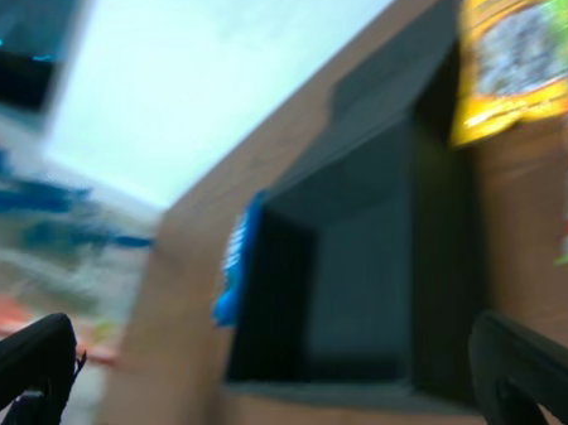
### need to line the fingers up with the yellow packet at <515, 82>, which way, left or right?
right

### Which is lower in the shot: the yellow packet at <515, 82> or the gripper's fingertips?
the gripper's fingertips

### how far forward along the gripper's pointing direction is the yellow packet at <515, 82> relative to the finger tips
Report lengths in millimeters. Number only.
223

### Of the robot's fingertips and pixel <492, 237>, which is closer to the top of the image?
pixel <492, 237>

